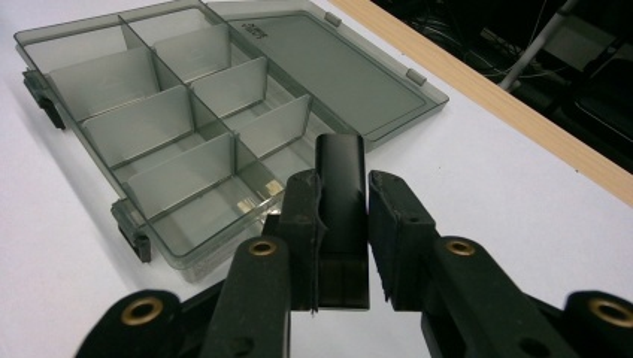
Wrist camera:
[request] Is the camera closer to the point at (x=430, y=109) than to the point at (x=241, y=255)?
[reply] No.
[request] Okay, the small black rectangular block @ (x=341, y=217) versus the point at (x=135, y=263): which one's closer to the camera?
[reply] The small black rectangular block @ (x=341, y=217).
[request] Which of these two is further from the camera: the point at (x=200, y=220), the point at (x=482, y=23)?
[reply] The point at (x=482, y=23).
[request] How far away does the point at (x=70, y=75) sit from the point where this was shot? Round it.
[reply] 8 inches.
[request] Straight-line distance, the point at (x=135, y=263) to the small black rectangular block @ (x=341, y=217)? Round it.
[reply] 6 inches.
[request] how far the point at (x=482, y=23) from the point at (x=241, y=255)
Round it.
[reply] 73 inches.
